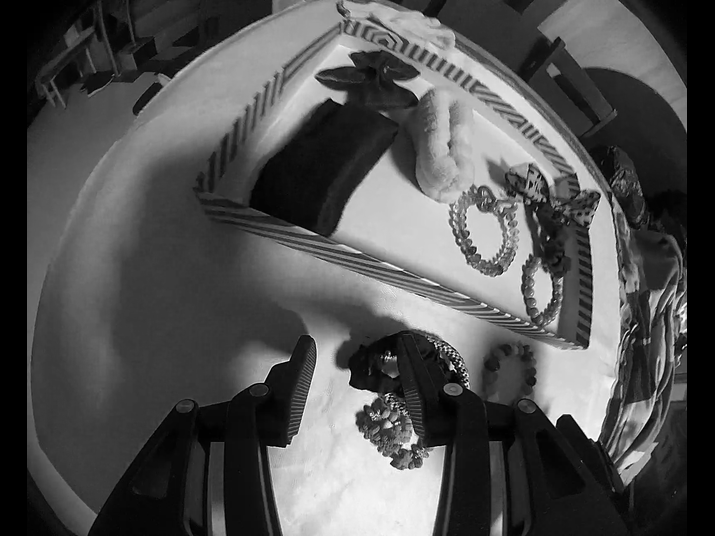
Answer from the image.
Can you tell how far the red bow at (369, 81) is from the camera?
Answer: 15.0 centimetres
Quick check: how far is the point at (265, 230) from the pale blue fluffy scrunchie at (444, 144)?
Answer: 11.4 centimetres
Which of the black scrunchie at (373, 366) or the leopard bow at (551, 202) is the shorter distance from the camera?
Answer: the black scrunchie
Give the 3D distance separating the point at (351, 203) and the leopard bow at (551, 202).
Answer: 21.3 centimetres
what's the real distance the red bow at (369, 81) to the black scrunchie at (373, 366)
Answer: 19.6 centimetres
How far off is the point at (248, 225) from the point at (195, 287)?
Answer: 4.6 centimetres
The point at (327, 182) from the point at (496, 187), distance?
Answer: 16.8 centimetres
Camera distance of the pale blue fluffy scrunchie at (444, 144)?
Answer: 13.2 centimetres
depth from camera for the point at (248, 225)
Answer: 11.8 centimetres
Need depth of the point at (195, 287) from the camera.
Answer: 11.7 centimetres
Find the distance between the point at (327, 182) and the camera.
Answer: 11.5 centimetres
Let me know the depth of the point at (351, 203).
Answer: 15.0 centimetres
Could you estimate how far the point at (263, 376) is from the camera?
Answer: 12.0 centimetres
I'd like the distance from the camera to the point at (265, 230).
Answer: 11.9 centimetres
